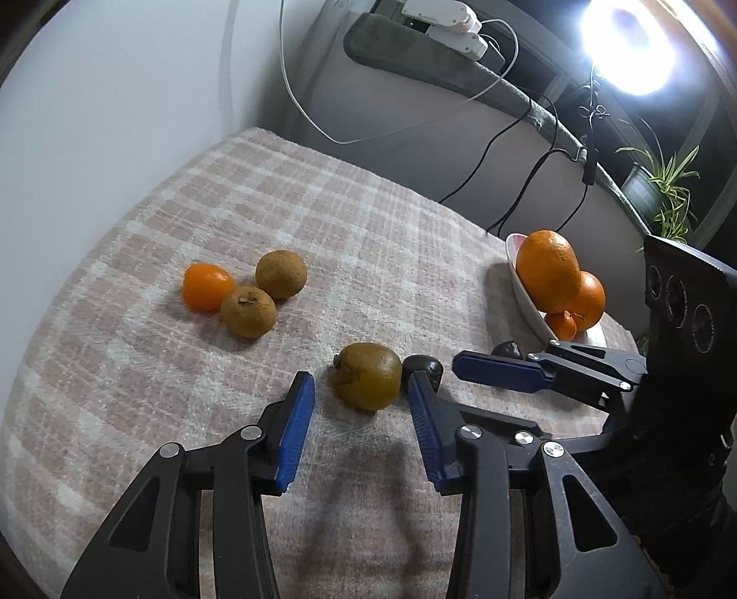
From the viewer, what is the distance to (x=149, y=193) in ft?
0.515

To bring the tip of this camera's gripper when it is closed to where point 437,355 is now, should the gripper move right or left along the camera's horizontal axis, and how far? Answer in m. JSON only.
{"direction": "right", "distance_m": 0.048}

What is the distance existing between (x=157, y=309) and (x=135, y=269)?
0.035m

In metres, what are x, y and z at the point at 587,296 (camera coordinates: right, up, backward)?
(0.231, 0.010, -0.224)

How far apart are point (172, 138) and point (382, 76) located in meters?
0.310

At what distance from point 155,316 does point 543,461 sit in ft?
0.555

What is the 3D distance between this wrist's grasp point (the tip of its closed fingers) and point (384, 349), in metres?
0.018

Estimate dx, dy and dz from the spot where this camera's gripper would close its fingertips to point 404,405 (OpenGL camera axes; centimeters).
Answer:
(2.2, -1.8, -1.3)

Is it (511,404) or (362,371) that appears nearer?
(362,371)

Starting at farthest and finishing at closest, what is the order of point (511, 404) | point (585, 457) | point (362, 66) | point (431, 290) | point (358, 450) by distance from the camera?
point (362, 66), point (431, 290), point (511, 404), point (358, 450), point (585, 457)

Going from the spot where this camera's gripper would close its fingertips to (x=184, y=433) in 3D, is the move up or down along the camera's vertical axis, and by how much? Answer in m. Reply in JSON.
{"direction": "down", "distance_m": 0.019}

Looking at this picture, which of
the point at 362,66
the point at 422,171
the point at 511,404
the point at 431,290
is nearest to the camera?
the point at 511,404

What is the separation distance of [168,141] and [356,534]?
0.907ft

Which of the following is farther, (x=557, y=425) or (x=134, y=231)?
(x=557, y=425)

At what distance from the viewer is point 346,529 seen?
0.093m

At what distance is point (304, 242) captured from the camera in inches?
7.52

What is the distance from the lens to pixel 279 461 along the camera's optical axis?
0.071 m

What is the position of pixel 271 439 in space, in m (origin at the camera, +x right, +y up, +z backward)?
(-0.028, -0.040, -0.076)

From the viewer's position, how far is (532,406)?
184 mm

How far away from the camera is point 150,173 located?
0.493ft

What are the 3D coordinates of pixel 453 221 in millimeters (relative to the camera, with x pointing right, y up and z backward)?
(98, 92, -290)

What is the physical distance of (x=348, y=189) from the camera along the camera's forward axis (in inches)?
10.05

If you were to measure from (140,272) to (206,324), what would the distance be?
56mm

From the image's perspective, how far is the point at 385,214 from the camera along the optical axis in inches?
9.91

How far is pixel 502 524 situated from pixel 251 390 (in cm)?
11.1

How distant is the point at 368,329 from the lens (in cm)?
16.6
